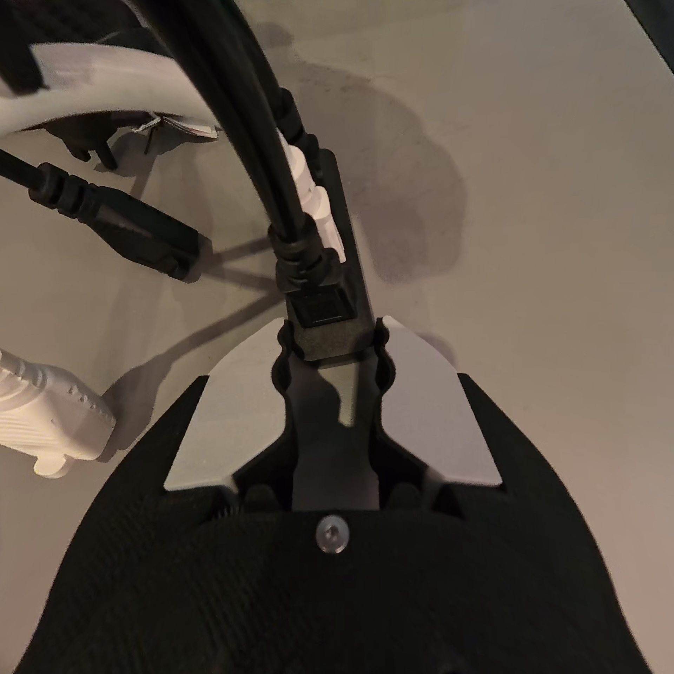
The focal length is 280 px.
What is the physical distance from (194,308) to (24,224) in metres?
0.138

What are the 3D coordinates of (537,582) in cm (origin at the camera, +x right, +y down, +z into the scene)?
(3.2, 3.9, 4.5)

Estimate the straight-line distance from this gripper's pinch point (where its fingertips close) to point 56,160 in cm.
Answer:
23.7

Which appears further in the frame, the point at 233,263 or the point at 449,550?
the point at 233,263

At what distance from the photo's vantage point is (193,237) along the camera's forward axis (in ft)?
0.526

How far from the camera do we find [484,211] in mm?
169

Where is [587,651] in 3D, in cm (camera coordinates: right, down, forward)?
(3.4, 4.3, 3.8)

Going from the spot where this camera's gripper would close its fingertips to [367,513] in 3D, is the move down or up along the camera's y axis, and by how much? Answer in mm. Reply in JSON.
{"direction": "down", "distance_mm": 40}

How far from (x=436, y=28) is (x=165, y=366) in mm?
311

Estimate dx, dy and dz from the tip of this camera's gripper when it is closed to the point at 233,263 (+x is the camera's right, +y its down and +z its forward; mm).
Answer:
(-61, -37, 23)

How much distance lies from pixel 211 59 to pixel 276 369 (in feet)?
0.250

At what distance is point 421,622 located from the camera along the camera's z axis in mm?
41

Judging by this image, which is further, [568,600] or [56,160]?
[56,160]

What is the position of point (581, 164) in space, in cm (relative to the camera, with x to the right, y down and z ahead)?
(15.1, -10.6, 17.5)

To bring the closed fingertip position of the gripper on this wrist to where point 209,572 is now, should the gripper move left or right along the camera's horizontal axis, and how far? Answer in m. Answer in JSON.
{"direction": "left", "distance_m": 0.020}

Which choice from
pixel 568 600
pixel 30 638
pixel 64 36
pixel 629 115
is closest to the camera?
pixel 568 600

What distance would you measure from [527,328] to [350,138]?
164 millimetres

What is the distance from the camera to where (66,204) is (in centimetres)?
12.1

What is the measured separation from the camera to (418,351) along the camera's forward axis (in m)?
0.104

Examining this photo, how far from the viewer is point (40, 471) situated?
0.116 metres

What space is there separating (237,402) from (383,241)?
0.127m

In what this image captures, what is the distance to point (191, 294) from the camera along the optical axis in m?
0.164

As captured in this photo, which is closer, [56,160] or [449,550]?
[449,550]

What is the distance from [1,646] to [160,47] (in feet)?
0.998

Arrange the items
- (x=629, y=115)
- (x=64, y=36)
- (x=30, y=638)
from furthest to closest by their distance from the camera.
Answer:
1. (x=64, y=36)
2. (x=629, y=115)
3. (x=30, y=638)

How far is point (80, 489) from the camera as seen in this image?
13.7 centimetres

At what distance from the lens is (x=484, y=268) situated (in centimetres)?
15.9
